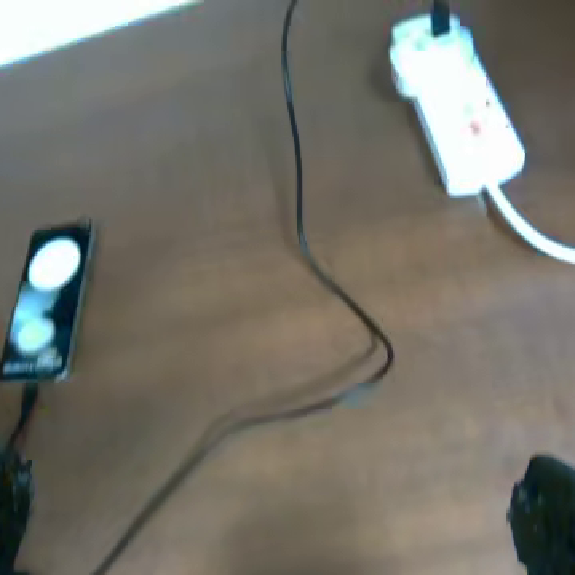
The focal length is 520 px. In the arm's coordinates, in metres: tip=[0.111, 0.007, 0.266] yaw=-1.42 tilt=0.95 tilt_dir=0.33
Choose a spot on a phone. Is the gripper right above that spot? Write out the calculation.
Phone: pixel (37, 353)
Spot straight below the gripper: (379, 545)
Error right in the image: about -0.286 m
Error up in the image: about 0.151 m
Image right, in the arm's axes = (cos(yaw), sin(yaw)) = (cos(-1.42), sin(-1.42)) = (0.150, -0.989)
Image up, in the arm's axes = (-sin(yaw), cos(yaw)) = (0.989, 0.150)
Move = error right * image right + error up * image up = -0.286 * (0.150, -0.989) + 0.151 * (0.989, 0.150) = (0.106, 0.306) m
Goal = tip + move = (0.111, 0.007) + (0.106, 0.306) = (0.217, 0.313) m
Length of the move = sqrt(0.106^2 + 0.306^2) = 0.324 m
Lined up (within 0.02 m)? 0.324 >= 0.02, so no
